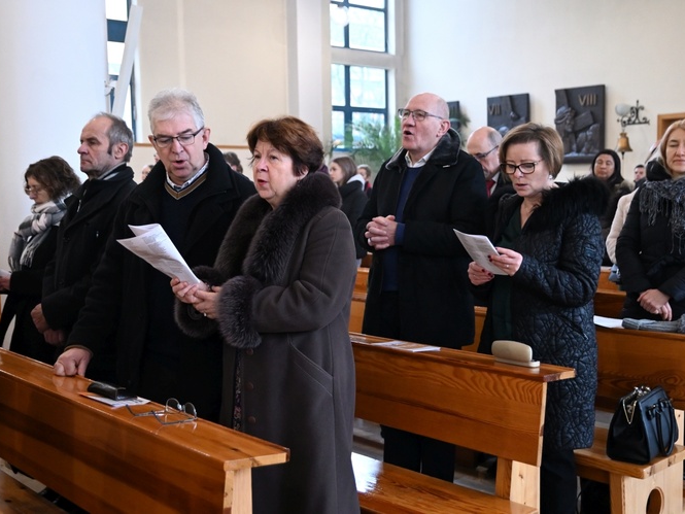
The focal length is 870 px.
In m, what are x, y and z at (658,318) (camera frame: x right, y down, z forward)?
(1.33, 0.26, 3.64)

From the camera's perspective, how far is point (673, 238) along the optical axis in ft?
11.8

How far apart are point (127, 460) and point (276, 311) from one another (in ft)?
1.75

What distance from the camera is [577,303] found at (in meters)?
2.81

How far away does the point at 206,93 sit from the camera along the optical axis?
12.1 metres

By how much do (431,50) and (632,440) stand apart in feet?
43.9

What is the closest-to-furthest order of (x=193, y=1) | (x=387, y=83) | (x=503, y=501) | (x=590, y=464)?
(x=503, y=501) → (x=590, y=464) → (x=193, y=1) → (x=387, y=83)

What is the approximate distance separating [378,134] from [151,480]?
41.5 feet

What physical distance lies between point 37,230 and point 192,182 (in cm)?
141

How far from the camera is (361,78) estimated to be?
52.2 feet

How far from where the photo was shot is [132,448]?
2.14 metres

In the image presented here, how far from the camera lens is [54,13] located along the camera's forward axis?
184 inches

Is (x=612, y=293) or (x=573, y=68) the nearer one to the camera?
(x=612, y=293)

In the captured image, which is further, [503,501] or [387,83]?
[387,83]

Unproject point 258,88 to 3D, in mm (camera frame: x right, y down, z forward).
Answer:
(-1201, -2403, 12327)

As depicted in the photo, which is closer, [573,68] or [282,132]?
[282,132]

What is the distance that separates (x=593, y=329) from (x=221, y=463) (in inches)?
62.2

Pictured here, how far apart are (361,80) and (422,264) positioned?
1309cm

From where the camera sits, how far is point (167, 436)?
2.01 metres

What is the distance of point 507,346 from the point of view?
269cm

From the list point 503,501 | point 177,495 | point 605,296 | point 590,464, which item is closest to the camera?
point 177,495

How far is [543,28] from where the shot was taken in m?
13.6

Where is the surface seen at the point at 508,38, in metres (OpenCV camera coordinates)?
(2.70, -3.56, 14.13)
